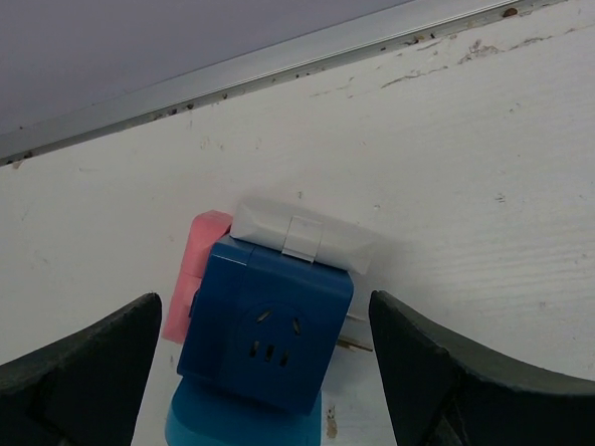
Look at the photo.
Input: Does the end effector have to travel left to line up with the pink plug at (211, 226)? Reply YES or NO.
Output: YES.
Input: distance camera the blue cube socket at (268, 308)
Output: It's about 15.2 cm away.
Input: Compute the distance along the gripper's forward axis from the finger tips to the pink plug at (211, 226).
Output: Roughly 4.1 cm.
